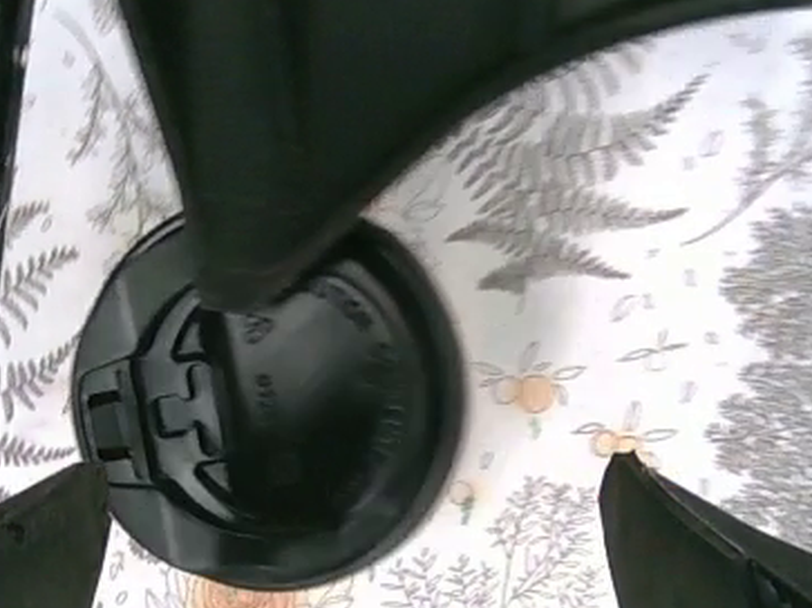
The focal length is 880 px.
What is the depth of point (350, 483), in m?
0.182
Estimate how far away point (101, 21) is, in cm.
30.6
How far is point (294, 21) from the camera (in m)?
0.136
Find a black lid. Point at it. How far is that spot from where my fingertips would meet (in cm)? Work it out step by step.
Where the fingertips would meet: pixel (355, 482), depth: about 14.9 cm
Black lid: pixel (260, 405), depth: about 18.4 cm
Forward = object depth - fingertip depth = 18.4 - 14.9 = 3.5 cm
Right of the fingertips: about -2.0 cm
Down from the fingertips: about -1.2 cm
Straight-line distance = sqrt(forward^2 + right^2 + down^2) = sqrt(3.5^2 + (-2.0)^2 + (-1.2)^2) = 4.2 cm
